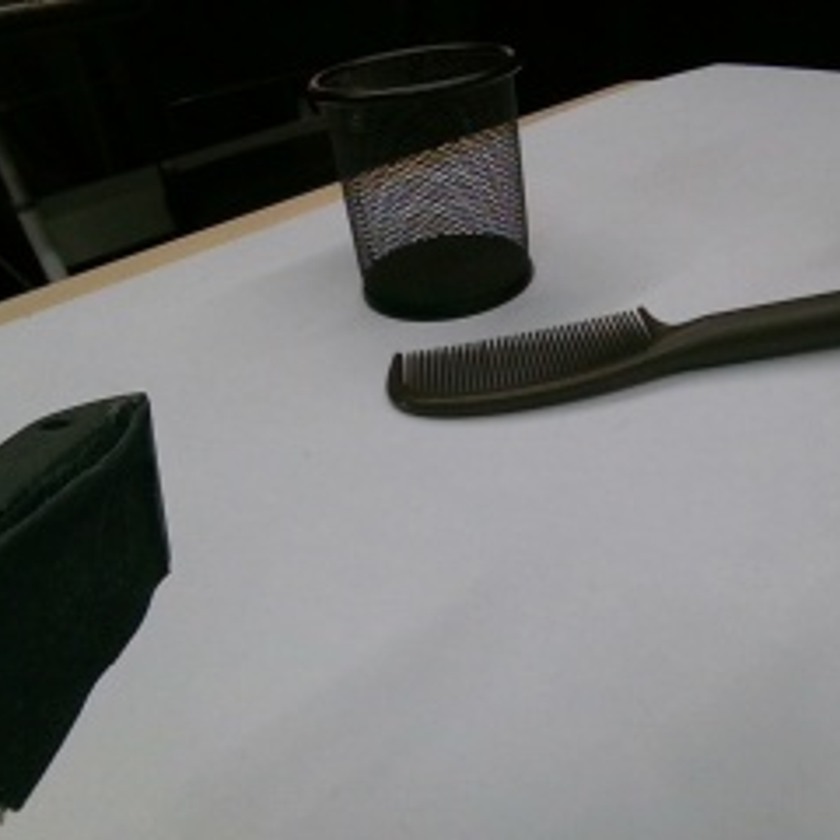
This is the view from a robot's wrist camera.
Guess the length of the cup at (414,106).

Measured along its longest side, the cup at (414,106) is about 12.0 cm.

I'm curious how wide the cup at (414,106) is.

The real width of the cup at (414,106) is roughly 7.5 cm.

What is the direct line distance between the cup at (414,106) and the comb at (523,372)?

The distance of the cup at (414,106) from the comb at (523,372) is about 11.0 cm.

